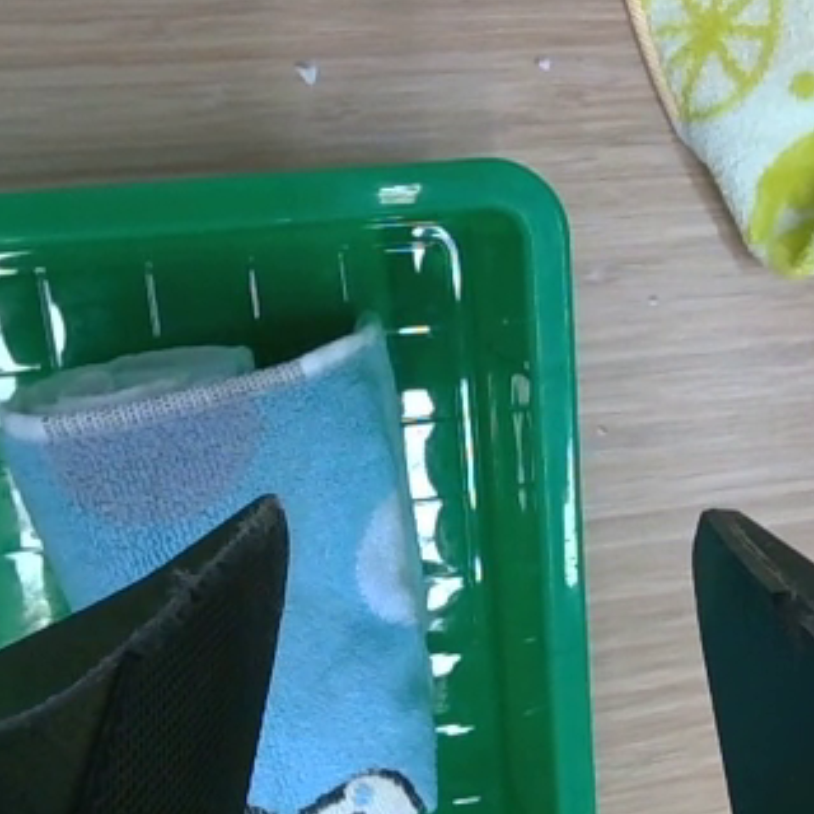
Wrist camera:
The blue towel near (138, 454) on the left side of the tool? Yes.
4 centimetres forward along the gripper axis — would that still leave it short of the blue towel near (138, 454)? Yes.
